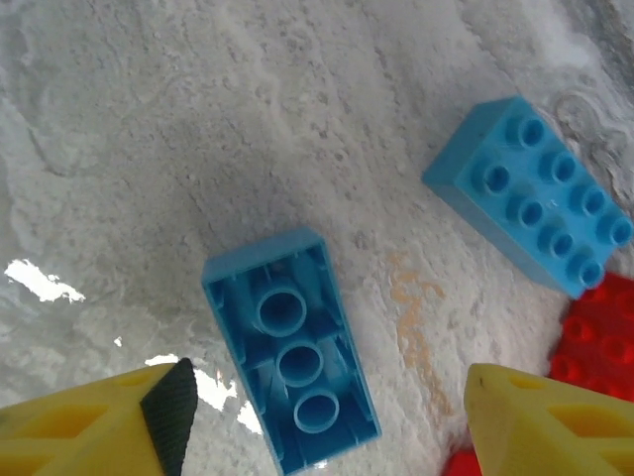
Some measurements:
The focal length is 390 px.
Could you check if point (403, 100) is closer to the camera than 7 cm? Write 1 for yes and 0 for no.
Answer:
0
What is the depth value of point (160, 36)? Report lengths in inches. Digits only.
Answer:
4.0
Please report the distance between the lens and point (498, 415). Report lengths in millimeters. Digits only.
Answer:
76
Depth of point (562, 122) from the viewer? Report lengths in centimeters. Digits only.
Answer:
13.5
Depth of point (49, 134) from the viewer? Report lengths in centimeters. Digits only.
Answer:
9.9
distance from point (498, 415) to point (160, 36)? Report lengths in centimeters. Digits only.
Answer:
11.9
